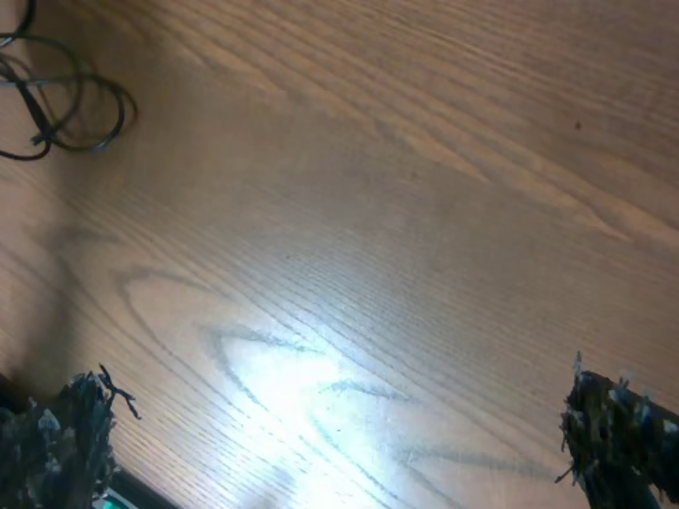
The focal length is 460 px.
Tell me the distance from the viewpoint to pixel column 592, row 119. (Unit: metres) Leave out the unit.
0.337
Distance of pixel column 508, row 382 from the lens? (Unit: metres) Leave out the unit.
0.353
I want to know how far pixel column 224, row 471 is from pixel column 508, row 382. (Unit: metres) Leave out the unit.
0.259
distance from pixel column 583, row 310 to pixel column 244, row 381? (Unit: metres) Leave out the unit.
0.280
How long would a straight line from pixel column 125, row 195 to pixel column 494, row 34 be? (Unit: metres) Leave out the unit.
0.351
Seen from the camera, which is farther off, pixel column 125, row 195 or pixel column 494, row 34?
pixel column 125, row 195
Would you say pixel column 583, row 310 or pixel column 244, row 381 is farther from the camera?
pixel column 244, row 381
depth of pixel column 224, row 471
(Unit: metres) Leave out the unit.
0.410
